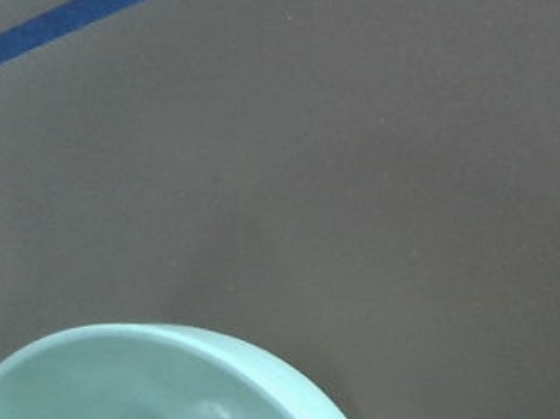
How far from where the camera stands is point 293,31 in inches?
9.20

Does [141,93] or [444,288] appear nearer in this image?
[444,288]

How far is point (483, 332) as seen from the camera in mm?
216

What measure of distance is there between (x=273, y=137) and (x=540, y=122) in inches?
3.11

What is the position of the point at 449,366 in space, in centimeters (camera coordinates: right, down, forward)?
(4.7, 4.4, 22.1)

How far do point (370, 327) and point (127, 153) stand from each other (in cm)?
9.7

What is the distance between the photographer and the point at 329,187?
233 millimetres

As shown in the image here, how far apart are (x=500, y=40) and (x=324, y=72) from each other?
52 millimetres

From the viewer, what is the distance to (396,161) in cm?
22.3

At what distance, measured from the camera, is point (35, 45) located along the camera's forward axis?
0.900 ft

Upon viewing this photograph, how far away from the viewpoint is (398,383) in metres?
0.23

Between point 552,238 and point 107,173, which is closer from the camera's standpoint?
point 552,238

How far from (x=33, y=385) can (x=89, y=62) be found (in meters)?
0.10

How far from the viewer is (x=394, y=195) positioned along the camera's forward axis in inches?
8.83

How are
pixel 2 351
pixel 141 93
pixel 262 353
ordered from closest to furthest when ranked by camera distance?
pixel 262 353 < pixel 141 93 < pixel 2 351

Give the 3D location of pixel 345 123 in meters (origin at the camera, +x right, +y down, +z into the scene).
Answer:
(0.019, -0.025, 0.229)

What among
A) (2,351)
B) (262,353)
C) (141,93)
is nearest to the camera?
(262,353)

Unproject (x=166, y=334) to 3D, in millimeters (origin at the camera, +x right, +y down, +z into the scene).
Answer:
(-27, 29, 193)

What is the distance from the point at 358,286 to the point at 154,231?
0.07m

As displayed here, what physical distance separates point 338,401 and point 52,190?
12.0cm

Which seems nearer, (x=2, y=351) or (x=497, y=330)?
(x=497, y=330)

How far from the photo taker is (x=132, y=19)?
0.844 ft

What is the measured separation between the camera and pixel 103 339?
206 millimetres
